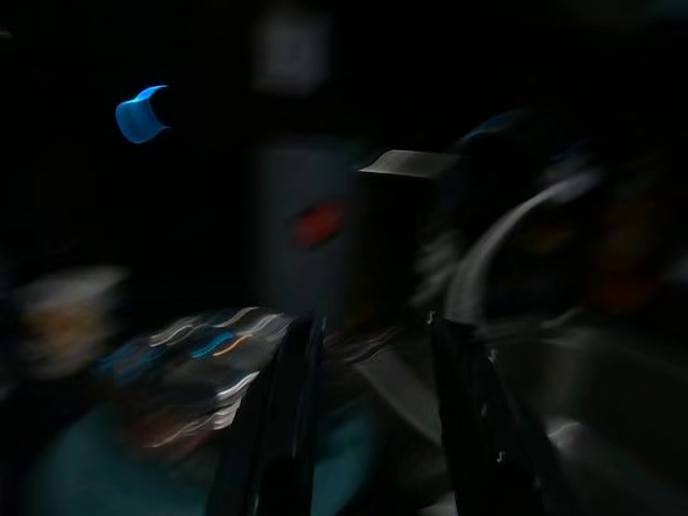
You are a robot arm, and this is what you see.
The spot at (376, 382) or the spot at (75, 435): which one is farther away from the camera? Answer in JSON.
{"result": "spot at (376, 382)"}

The spot at (278, 412) or the spot at (436, 337): which one is farther away from the camera? Answer in JSON.
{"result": "spot at (436, 337)"}

The spot at (479, 424) or the spot at (291, 234): which one is farther away from the camera? Answer in JSON.
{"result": "spot at (291, 234)"}

What's the camera's distance to the spot at (490, 373) in centimeters? Answer in JSON.
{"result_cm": 8.0}

